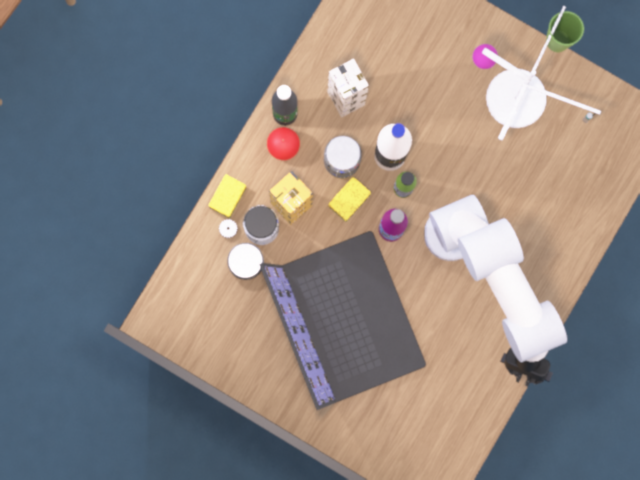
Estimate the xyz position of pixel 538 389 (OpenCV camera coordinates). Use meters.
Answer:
(0.644, 0.441, 4.230)

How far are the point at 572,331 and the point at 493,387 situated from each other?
3.117 ft

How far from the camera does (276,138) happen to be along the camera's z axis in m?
3.363

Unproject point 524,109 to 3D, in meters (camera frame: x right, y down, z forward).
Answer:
(0.490, -0.313, 3.436)

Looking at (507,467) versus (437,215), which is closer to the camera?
(437,215)

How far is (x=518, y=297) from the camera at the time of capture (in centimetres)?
297.8

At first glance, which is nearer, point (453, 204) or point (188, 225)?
point (453, 204)

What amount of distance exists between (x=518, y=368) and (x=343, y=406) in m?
0.440

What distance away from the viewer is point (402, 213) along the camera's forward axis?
3.182 meters

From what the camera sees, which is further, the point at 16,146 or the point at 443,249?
the point at 16,146

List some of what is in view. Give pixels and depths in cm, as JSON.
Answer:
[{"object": "jar", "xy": [261, 225], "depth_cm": 329.3}, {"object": "sponge", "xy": [227, 196], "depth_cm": 337.9}]

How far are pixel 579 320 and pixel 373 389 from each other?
1.106 meters

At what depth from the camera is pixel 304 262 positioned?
3.386 m

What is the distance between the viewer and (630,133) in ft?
11.307

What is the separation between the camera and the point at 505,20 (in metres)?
3.476

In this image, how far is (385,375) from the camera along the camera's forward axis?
3356mm

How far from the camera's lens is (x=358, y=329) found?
11.049ft

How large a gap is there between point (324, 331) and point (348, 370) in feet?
0.351
